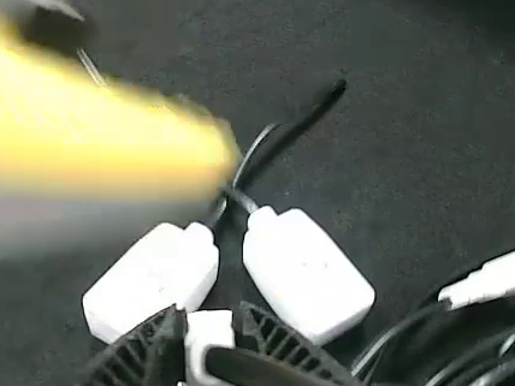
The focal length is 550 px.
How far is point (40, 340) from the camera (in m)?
0.202
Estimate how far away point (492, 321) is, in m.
0.213
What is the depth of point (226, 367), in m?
0.107
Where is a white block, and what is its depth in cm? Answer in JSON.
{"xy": [154, 280], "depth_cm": 19.5}
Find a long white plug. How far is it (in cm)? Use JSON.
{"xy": [308, 269], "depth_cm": 19.9}
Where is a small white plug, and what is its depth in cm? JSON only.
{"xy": [208, 344], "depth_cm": 12.0}
